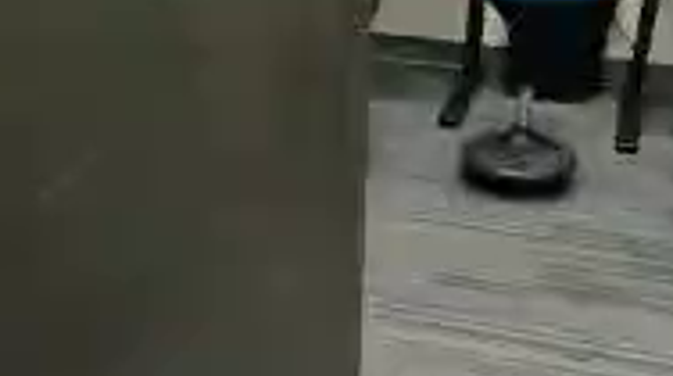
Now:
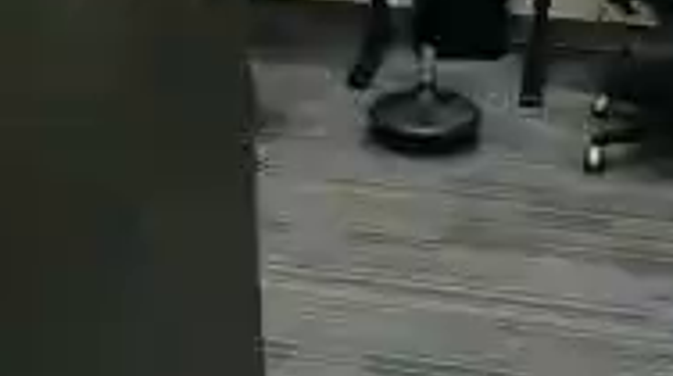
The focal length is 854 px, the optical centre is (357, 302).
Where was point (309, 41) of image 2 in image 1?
[399, 78]
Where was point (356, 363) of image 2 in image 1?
out of view
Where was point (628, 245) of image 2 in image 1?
out of view
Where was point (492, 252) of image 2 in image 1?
[588, 303]
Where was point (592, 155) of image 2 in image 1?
out of view
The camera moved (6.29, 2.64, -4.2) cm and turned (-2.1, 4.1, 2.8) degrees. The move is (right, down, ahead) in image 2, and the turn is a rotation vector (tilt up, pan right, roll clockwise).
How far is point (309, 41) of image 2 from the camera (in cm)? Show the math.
In image 1: (399, 78)
Lens distortion: small
Without the rotation = (399, 78) rotated by (2.1, -4.1, -2.8) degrees = (326, 44)
Disparity in x = 326 - 309 = 17 px
Pixels from centre = 326 - 357 = -31 px
Depth = (focal length * move right - pixels from centre * move ahead) / disparity = (854 * 6.29 - (-31) * (-4.2)) / 17 = (5371.66 - 130.2) / 17 = 5241.46 / 17 = 308.3 cm
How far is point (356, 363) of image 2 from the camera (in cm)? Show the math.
In image 1: out of view, so can't triangulate
Estimated depth: about 161.6 cm
